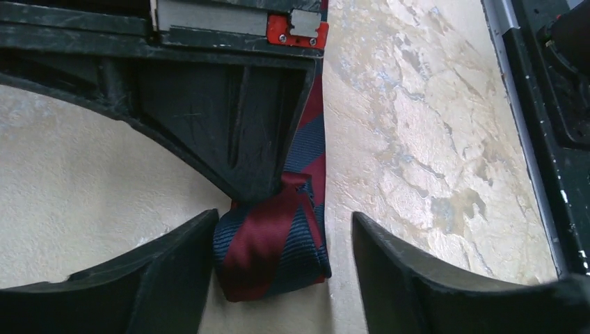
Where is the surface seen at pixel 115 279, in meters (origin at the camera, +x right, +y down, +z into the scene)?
(-0.042, 0.026, 0.069)

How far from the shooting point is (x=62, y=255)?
0.131 m

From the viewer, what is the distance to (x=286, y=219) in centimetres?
12.6

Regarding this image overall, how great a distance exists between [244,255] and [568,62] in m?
0.330

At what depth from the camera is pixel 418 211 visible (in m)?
0.192

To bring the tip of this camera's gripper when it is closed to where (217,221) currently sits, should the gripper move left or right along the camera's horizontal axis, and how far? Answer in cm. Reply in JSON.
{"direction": "left", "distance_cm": 2.8}

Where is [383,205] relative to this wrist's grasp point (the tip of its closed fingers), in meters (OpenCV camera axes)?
(0.059, -0.001, 0.038)

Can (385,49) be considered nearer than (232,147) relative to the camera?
No

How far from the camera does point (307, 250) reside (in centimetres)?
12.1

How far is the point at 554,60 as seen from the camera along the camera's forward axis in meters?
0.273

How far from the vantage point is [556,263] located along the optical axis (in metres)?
0.212

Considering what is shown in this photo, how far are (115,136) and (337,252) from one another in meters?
0.129

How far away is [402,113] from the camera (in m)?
0.219

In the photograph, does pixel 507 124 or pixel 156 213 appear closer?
pixel 156 213

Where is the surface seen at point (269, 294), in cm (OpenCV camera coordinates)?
(-1.3, 5.5, 13.0)

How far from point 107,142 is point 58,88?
0.080 m

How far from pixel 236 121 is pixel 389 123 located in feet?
0.436

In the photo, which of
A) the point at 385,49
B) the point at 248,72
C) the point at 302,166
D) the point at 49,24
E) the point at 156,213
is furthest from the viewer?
the point at 385,49

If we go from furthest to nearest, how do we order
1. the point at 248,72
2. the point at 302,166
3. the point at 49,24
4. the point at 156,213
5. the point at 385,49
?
the point at 385,49
the point at 302,166
the point at 156,213
the point at 248,72
the point at 49,24

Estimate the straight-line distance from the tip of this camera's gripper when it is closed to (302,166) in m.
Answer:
0.036

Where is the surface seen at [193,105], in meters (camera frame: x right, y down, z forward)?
(-0.037, -0.022, 0.104)

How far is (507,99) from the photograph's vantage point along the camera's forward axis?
26.1 cm

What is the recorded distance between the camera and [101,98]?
88mm

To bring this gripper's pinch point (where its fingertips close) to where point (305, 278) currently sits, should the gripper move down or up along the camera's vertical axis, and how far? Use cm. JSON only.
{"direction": "down", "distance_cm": 2.2}

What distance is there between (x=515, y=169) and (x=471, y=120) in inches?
1.97

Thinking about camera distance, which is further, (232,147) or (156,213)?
(156,213)

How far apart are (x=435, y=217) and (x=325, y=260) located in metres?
0.103
